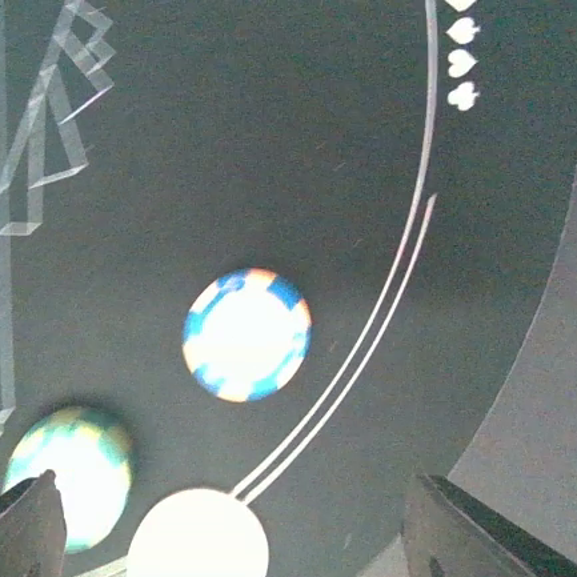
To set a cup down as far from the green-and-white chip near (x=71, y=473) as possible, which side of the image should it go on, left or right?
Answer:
Right
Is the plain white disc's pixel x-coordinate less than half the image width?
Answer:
Yes
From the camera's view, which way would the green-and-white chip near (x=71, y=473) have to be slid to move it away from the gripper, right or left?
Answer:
Left
